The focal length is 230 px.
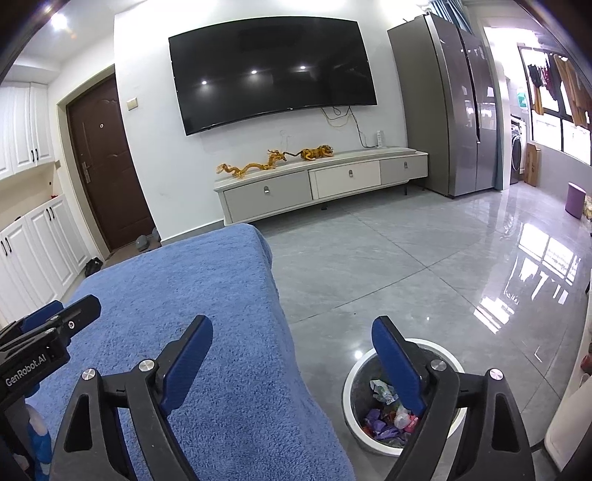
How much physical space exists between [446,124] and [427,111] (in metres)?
0.238

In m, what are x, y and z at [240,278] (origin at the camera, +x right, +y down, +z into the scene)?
(-0.081, 0.032, 0.347)

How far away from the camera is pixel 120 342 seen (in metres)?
0.260

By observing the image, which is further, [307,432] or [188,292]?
[188,292]

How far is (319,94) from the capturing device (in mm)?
1406

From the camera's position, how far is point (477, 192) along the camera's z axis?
66.00 inches

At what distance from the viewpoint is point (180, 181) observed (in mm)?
1505

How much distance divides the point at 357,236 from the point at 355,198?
2.204 ft

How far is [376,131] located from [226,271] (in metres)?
1.997

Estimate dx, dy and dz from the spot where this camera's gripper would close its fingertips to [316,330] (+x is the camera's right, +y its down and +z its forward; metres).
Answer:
(0.089, 0.232, 0.682)

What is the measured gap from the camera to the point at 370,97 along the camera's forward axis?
4.908 ft

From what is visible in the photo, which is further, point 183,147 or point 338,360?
point 183,147

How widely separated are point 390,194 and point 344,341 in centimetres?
157.7

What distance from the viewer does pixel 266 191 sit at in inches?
57.38

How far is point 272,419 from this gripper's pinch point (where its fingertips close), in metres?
0.109

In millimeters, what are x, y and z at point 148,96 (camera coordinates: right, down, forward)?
(-1056, -1182, 1098)

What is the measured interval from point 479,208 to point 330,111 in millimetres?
1490

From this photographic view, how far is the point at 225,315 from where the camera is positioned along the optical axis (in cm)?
28.3

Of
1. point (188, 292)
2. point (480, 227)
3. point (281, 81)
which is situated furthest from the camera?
point (281, 81)

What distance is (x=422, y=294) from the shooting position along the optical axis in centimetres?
84.2

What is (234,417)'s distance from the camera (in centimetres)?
16.4

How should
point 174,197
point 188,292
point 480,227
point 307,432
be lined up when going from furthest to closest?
point 174,197 > point 480,227 > point 188,292 > point 307,432

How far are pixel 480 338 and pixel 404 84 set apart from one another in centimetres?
215.9

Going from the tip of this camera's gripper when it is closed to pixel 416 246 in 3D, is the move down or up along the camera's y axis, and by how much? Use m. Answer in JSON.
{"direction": "up", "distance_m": 0.099}

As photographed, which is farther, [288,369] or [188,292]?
[188,292]

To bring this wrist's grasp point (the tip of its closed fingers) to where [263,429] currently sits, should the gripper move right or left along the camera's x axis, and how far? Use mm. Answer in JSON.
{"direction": "left", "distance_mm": 26}

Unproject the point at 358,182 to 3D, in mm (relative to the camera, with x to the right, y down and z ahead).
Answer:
(502, -576, 1620)
